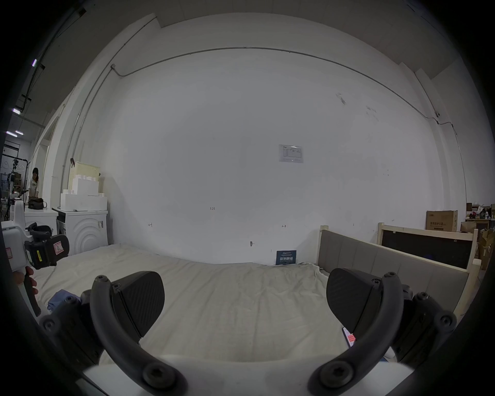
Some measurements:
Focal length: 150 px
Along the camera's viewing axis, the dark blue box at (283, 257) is 46.4 inches out.
